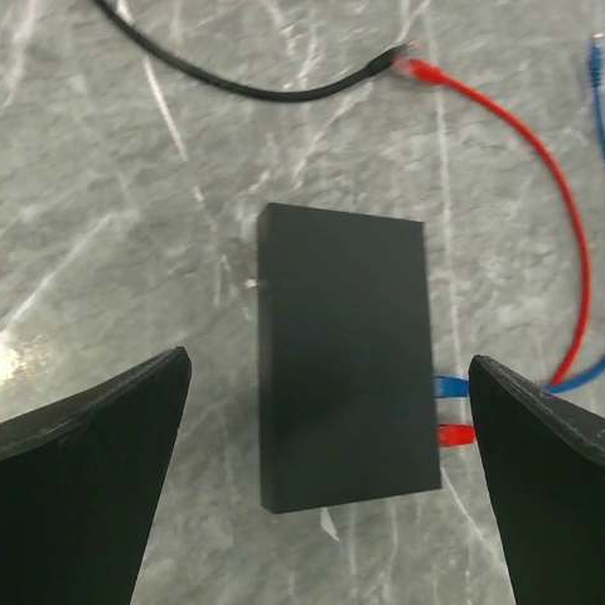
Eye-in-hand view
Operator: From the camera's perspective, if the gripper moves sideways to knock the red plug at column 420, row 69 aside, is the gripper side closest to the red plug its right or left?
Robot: Right.
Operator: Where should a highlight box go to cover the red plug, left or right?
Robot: Right.
